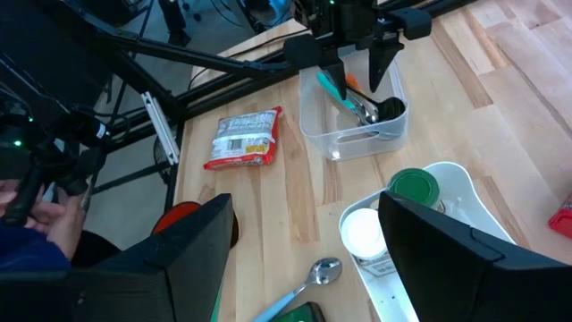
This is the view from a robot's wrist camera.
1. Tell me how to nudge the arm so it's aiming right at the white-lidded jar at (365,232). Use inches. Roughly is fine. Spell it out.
Right two inches, down four inches
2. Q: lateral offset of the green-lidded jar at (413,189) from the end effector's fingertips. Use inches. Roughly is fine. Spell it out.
Right four inches
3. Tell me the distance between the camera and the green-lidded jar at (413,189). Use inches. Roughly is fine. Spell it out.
Ten inches
